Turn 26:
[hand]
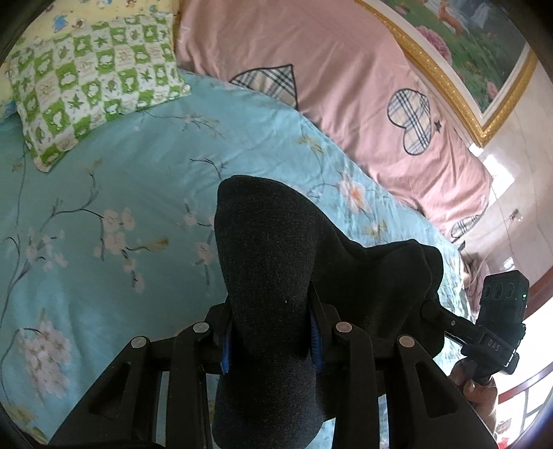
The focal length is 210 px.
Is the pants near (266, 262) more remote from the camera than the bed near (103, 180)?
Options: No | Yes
No
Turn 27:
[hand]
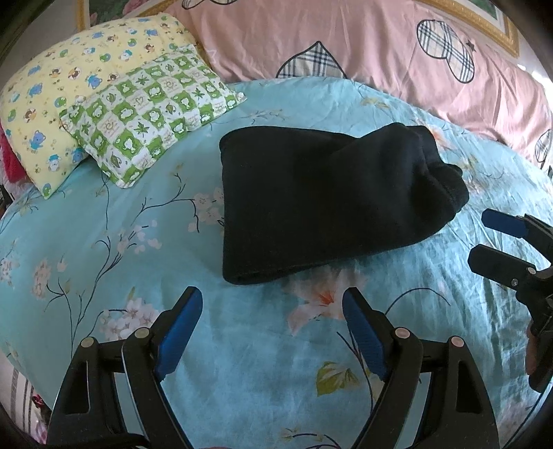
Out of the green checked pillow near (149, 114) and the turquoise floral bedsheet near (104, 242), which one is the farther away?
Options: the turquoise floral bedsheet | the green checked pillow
the green checked pillow
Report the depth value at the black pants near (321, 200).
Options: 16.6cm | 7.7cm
16.6cm
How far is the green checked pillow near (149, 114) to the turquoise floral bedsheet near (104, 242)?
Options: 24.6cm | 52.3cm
24.6cm
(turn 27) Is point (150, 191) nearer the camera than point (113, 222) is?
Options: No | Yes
No
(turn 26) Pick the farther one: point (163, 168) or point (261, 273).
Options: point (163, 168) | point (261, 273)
point (163, 168)
